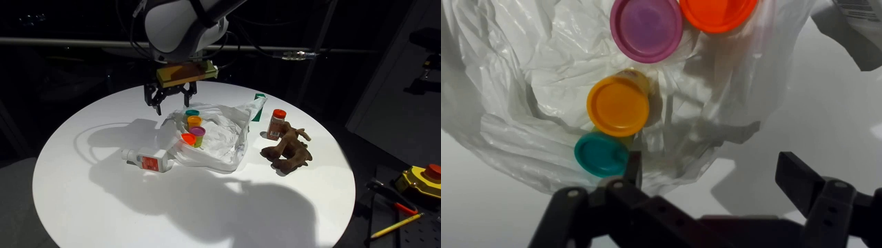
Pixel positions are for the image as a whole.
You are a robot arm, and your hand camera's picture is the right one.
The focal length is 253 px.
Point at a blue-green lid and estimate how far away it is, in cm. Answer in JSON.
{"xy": [598, 155], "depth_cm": 22.4}
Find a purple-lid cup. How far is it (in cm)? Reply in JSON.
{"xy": [646, 29], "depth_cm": 17.6}
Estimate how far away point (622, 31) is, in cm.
17.9
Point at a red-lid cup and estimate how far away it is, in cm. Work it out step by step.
Position in the image: (718, 13)
Edge pixels: (685, 16), (749, 16)
Apparent span = 749 - 685 = 64 px
Physical span ≈ 4.1 cm
Depth = focal length × physical span / apparent span = 253 × 4.1 / 64 = 16.2 cm
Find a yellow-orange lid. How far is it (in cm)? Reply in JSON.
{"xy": [619, 106], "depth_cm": 20.6}
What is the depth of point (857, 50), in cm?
21.7
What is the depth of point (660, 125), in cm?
25.2
